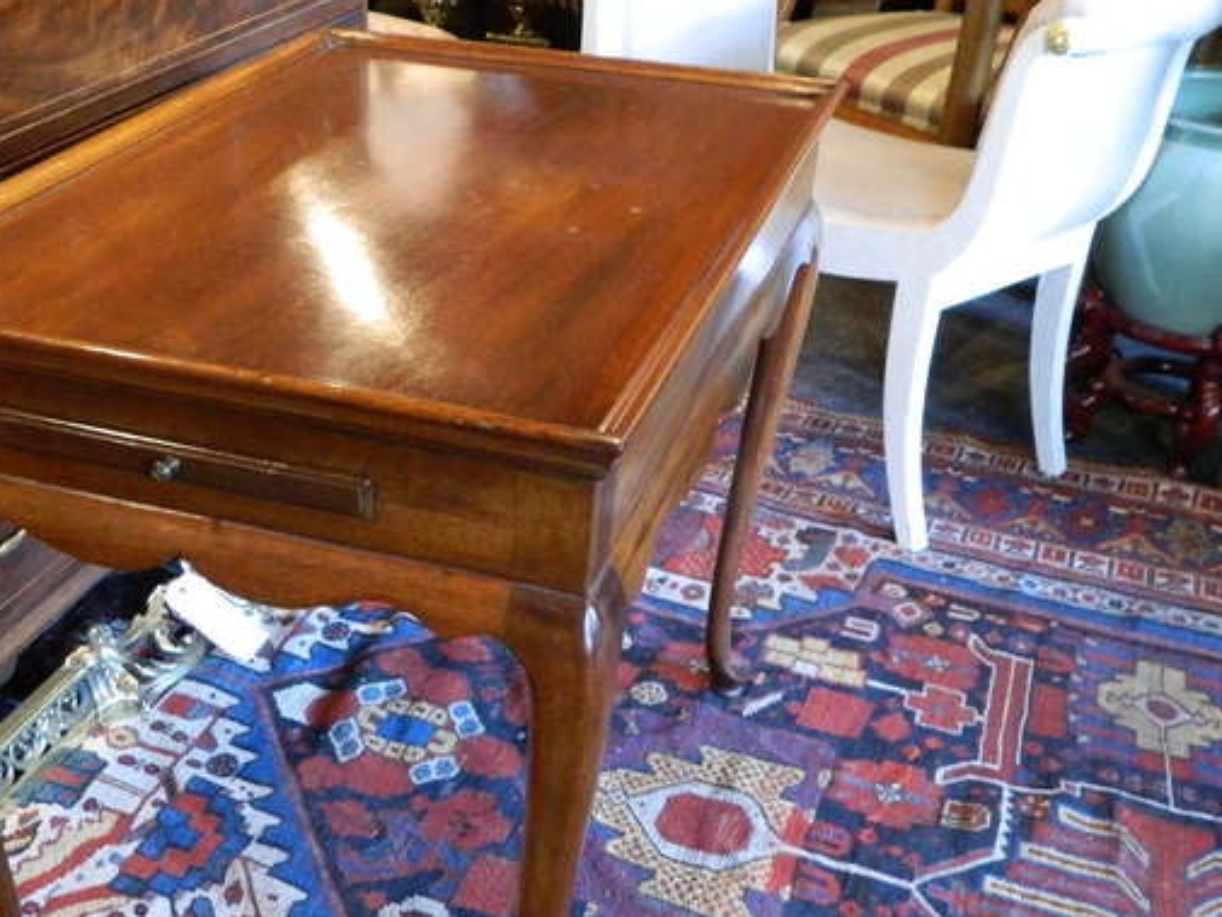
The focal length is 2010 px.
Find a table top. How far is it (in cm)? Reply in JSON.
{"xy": [366, 235], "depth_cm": 167.9}
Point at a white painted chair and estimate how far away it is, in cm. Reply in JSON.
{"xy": [1015, 189], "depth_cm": 243.4}
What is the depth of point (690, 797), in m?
2.25
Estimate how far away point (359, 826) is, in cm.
218.5
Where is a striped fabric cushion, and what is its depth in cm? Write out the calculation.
Location: (882, 59)
Edge pixels: (777, 44), (998, 61)
Apparent size = sqrt((998 - 777)^2 + (61 - 44)^2) = 222 px
Physical size: about 35.7 cm
Distance from the camera = focal length * physical size / apparent size = 2010 * 35.7 / 222 = 323.2 cm
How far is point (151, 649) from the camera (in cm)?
241.4
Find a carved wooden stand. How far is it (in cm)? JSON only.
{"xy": [1201, 376], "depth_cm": 291.8}
